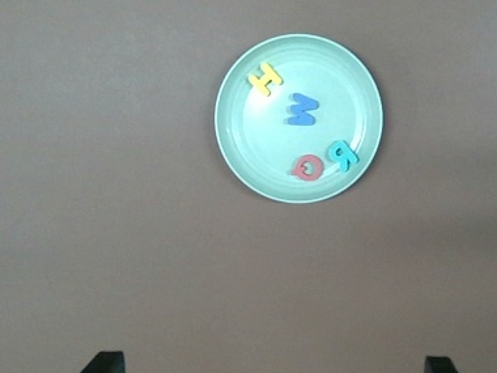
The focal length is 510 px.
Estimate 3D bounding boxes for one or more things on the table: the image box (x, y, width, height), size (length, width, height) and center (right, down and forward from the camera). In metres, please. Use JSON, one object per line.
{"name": "mint green plate", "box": [214, 34, 169, 169], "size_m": [0.195, 0.194, 0.021], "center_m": [0.060, -0.081, 0.614]}

